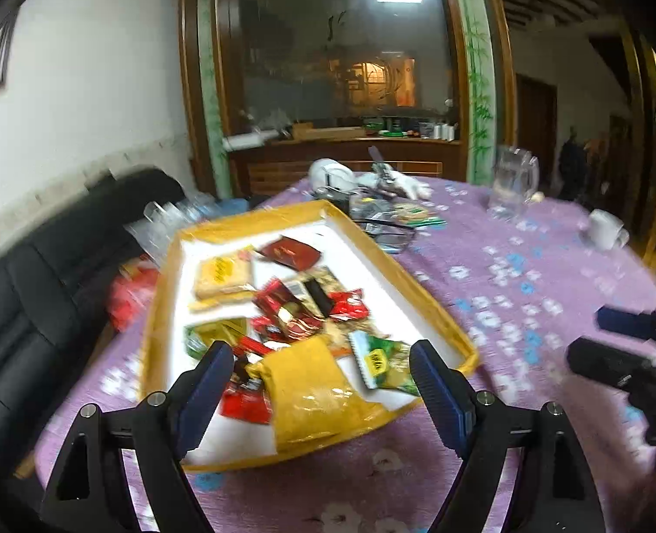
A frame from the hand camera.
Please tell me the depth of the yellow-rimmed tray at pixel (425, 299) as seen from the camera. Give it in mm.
212 mm

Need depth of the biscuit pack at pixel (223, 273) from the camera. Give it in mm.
284 mm

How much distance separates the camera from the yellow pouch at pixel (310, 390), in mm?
140 mm

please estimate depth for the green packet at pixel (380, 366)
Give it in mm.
167 mm

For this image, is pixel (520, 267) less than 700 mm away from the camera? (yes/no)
Yes

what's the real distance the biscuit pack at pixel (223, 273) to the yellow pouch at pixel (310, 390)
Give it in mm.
190 mm

